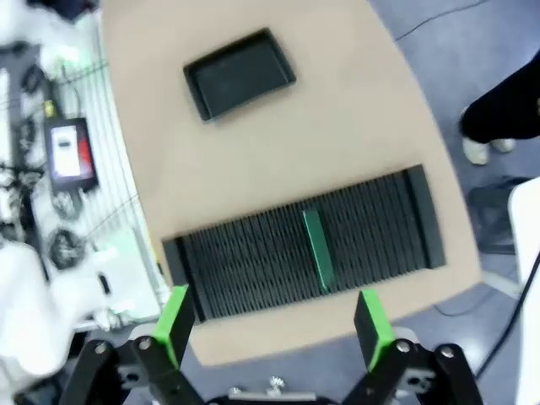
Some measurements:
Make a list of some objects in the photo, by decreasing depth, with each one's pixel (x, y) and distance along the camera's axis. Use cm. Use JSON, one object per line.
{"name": "black plastic tray", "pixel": [255, 65], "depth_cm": 54.5}
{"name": "black slotted rack", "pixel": [379, 229], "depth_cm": 49.6}

